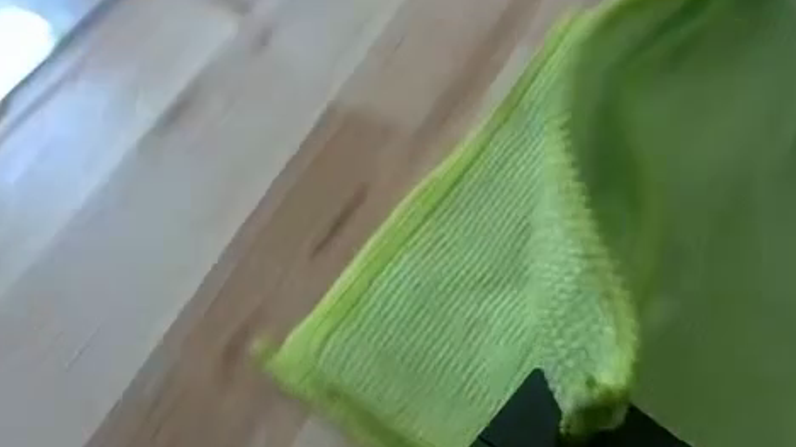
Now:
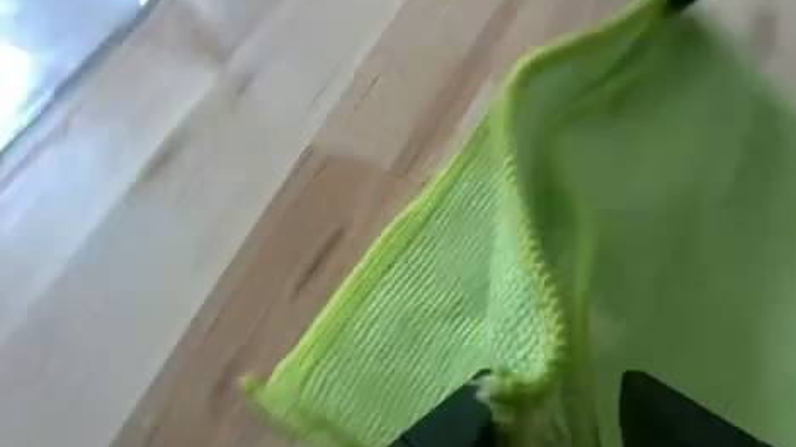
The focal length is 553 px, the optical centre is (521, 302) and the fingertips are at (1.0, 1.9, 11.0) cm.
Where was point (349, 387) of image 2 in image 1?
[367, 357]
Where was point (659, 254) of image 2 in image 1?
[708, 228]
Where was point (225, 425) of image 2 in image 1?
[233, 393]
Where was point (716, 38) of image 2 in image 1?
out of view
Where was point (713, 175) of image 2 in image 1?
[768, 145]
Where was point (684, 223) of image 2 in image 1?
[736, 196]
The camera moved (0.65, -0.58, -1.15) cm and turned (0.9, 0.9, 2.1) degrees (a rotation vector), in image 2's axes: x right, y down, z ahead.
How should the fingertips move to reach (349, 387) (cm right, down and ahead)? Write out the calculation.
In image 1: (367, 357)
Lens distortion: small
Corrected for the turn = (367, 357) rotated by (-0.9, -0.9, -2.1) degrees = (360, 372)
Shift in y = 372 - 387 = -15 px
Pixels from centre = 372 - 302 = 70 px
Depth = (focal length × move down - pixels from centre × move ahead) / shift = (553 × (-0.58) - 70 × (-1.15)) / (-15) = (-320.74 - (-80.5)) / (-15) = -240.24 / (-15) = 16.0 cm
Right of the camera = (x - centre x) × depth / focal length = (349 - 521) × 16.0 / 553 = -5.0 cm
Down from the camera = (y - centre y) × depth / focal length = (387 - 302) × 16.0 / 553 = 2.5 cm
From the fingertips = (right, down, depth) - fingertips = (-5.0, 2.5, 16.0) - (1.0, 1.9, 11.0) = (-6.0, 0.6, 5.0) cm
Between the fingers? no
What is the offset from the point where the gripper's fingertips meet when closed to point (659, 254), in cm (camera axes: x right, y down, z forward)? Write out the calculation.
In image 1: (708, 228)
Lens distortion: small
Corrected for the turn = (708, 228) rotated by (-0.9, -0.9, -2.1) degrees = (695, 231)
Shift in x = 695 - 659 = 36 px
Pixels from centre = 695 - 521 = 174 px
Depth = (focal length × move right - pixels from centre × move ahead) / shift = (553 × 0.65 - 174 × (-1.15)) / 36 = (359.45 - (-200.1)) / 36 = 559.55 / 36 = 15.5 cm
Right of the camera = (x - centre x) × depth / focal length = (659 - 521) × 15.5 / 553 = 3.9 cm
Down from the camera = (y - centre y) × depth / focal length = (254 - 302) × 15.5 / 553 = -1.3 cm
From the fingertips = (right, down, depth) - fingertips = (3.9, -1.3, 15.5) - (1.0, 1.9, 11.0) = (2.9, -3.2, 4.5) cm
Between the fingers? no
